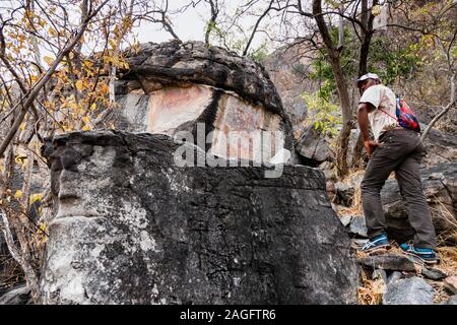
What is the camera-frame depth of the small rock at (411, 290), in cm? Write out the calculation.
Edges: (383, 292), (433, 292)
True span across the view ≈ 38.6 cm
Span in the image = 433 - 383 = 50 px
Focal length ≈ 340 px
Distance = focal length * true span / span in the image = 340 * 38.6 / 50 = 262.5 cm
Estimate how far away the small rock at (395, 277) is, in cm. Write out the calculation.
Edges: (386, 283), (403, 274)
True span across the view ≈ 16.0 cm
Span in the image = sqrt((403 - 386)^2 + (283 - 274)^2) = 19 px
Distance = focal length * true span / span in the image = 340 * 16.0 / 19 = 286.3 cm
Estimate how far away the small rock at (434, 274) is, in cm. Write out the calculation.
Edges: (421, 270), (446, 276)
True span across the view ≈ 22.9 cm
Span in the image = sqrt((446 - 421)^2 + (276 - 270)^2) = 26 px
Distance = focal length * true span / span in the image = 340 * 22.9 / 26 = 299.5 cm
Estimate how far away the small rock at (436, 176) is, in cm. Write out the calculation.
Edges: (428, 175), (444, 176)
True span across the view ≈ 18.6 cm
Span in the image = sqrt((444 - 428)^2 + (176 - 175)^2) = 16 px
Distance = focal length * true span / span in the image = 340 * 18.6 / 16 = 395.3 cm
